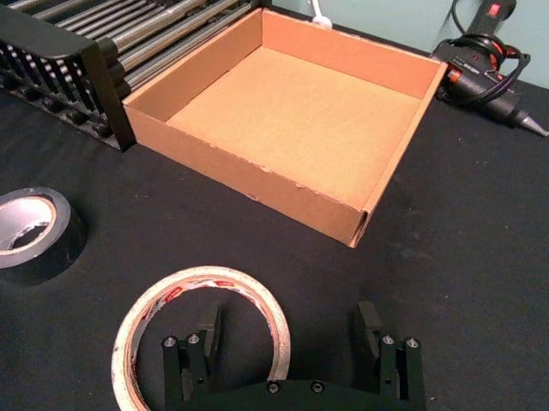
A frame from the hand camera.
- the point at (x=143, y=156) depth from viewpoint: 27.1 centimetres
- the point at (x=232, y=365) depth estimate: 17.9 centimetres
- lens-to-point at (x=513, y=110) distance: 29.4 centimetres
- Euclidean distance the point at (x=143, y=156) to the point at (x=535, y=312): 29.1 centimetres
- depth at the point at (x=248, y=57): 36.2 centimetres
- the point at (x=535, y=312) depth from viewpoint: 20.0 centimetres
